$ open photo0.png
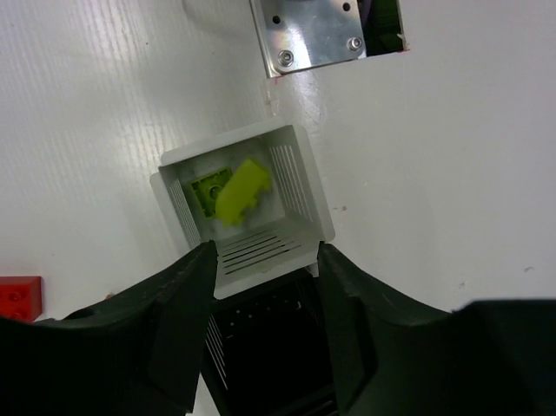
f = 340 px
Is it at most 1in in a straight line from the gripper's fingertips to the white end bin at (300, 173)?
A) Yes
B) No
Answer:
B
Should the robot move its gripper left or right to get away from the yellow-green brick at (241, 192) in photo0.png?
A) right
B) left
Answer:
A
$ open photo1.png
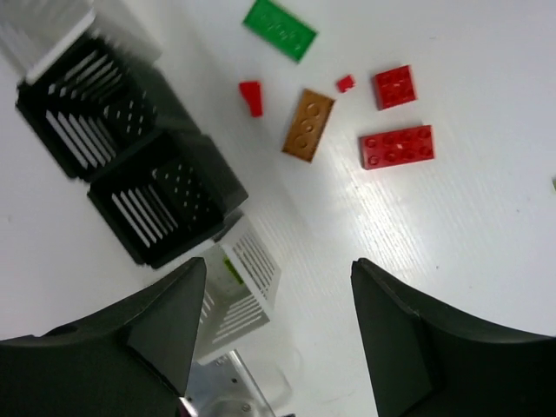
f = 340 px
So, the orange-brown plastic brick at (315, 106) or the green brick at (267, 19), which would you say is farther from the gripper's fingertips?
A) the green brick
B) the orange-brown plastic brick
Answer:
A
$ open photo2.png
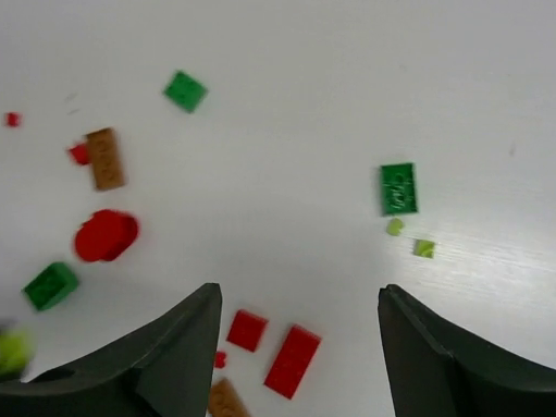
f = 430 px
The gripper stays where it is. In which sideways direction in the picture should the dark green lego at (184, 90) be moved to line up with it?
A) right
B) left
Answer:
A
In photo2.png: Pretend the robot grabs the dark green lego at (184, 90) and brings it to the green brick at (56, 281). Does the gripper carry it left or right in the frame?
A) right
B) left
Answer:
B
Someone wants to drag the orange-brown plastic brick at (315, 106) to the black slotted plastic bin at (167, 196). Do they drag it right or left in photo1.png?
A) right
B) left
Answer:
B
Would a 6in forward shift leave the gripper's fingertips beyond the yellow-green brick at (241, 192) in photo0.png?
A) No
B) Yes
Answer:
B
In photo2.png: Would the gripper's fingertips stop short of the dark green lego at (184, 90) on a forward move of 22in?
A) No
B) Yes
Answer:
A
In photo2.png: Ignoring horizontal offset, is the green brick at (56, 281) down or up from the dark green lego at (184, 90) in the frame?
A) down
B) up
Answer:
A
